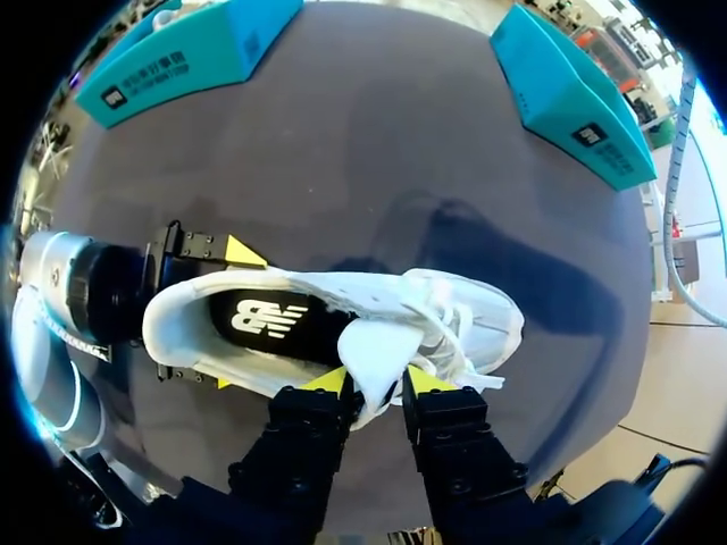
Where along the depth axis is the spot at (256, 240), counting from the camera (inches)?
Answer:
7.9 in
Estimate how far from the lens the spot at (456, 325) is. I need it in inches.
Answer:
6.0 in
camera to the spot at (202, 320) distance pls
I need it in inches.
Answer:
5.5 in
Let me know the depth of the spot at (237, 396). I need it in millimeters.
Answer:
191 mm
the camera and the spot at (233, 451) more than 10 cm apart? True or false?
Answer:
True
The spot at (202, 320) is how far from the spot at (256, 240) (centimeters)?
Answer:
9.3 cm
